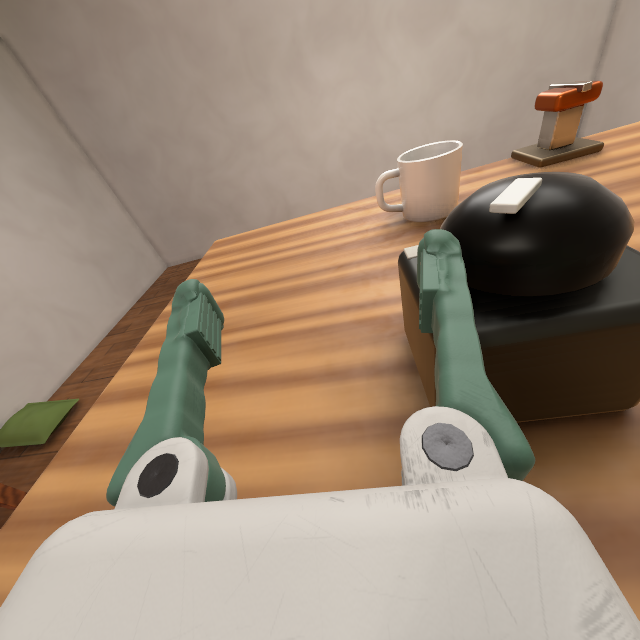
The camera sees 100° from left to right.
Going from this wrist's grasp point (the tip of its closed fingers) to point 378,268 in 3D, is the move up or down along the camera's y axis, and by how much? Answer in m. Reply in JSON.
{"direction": "up", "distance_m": 0.045}

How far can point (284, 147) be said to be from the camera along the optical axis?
2473 mm

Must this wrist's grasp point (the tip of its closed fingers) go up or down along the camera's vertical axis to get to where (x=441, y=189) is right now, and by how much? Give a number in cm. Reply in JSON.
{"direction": "up", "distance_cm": 15.7}

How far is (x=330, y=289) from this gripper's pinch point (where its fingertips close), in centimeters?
20.0

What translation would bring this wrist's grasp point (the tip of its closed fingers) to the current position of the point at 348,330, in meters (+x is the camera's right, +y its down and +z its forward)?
(0.033, 0.030, 0.134)

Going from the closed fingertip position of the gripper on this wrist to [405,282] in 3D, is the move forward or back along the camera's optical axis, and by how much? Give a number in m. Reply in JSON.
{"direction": "forward", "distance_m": 0.043}

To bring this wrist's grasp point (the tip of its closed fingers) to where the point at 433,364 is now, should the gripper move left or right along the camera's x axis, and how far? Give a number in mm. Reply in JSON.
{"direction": "right", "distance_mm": 63}

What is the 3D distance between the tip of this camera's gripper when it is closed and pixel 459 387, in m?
0.09

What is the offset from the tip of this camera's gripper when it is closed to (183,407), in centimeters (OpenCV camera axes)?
(-3.8, 4.7, -5.2)

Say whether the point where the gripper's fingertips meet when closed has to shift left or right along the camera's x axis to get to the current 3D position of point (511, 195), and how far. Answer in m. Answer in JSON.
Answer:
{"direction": "right", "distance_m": 0.082}

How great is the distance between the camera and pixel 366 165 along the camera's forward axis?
2558 millimetres

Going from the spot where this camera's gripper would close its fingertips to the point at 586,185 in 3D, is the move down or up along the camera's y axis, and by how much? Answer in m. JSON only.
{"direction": "up", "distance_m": 0.036}

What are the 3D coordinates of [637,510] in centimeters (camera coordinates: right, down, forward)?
(14.8, 8.9, 12.4)

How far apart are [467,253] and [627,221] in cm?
5.7

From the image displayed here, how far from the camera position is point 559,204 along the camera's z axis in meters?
0.11

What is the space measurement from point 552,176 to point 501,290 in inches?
2.12

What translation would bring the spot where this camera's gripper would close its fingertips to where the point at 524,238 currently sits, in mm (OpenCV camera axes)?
(88, -13, -25)

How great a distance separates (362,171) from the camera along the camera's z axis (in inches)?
102.03

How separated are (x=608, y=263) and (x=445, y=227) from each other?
0.216 ft

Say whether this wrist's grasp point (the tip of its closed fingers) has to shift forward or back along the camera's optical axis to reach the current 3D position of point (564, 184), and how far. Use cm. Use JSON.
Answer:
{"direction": "back", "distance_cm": 2.2}
